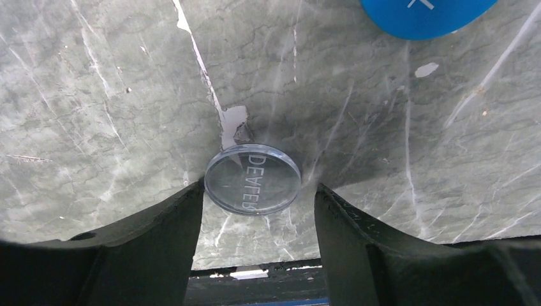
The lateral shift required before the jaws line up with the blue disc is 53mm to the right.
